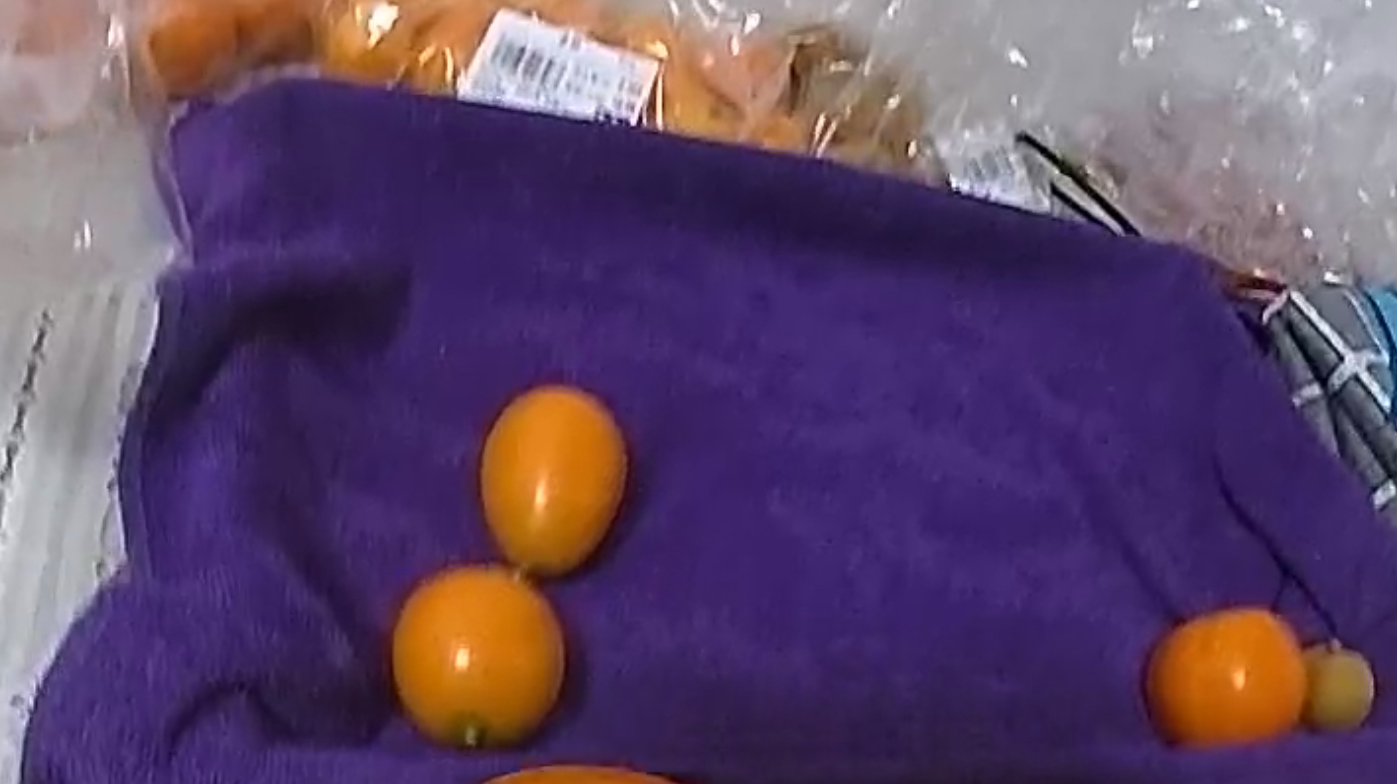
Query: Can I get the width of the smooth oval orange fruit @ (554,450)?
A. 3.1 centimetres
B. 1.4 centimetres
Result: A
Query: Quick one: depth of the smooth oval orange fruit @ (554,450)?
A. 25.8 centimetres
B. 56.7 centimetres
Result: A
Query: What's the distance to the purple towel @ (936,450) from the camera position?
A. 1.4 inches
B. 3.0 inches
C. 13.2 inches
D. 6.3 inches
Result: C
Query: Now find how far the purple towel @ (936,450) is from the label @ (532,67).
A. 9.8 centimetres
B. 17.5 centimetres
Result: B
